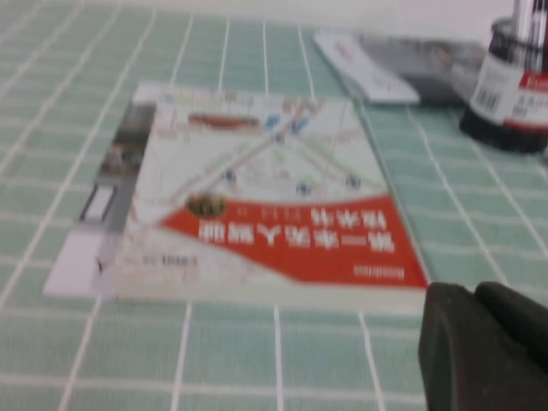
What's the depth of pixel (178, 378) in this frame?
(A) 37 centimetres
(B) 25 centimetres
B
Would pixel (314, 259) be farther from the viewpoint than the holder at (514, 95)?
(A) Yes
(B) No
B
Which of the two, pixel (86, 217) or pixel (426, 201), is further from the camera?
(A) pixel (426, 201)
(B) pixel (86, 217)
A
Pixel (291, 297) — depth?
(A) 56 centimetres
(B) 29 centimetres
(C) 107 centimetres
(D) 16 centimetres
B
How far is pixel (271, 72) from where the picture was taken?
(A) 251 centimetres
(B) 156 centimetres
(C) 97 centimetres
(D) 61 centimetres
D
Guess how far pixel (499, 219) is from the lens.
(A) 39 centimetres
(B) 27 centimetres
A
